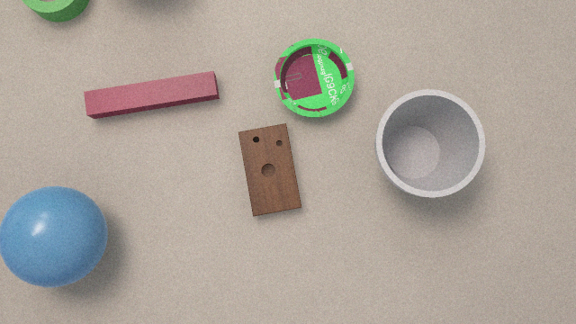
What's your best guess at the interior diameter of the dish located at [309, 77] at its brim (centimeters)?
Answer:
5 cm
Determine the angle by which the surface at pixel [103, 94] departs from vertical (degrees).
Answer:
90°
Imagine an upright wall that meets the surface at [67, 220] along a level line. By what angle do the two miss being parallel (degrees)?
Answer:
52°
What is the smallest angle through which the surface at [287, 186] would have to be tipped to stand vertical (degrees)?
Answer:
90°
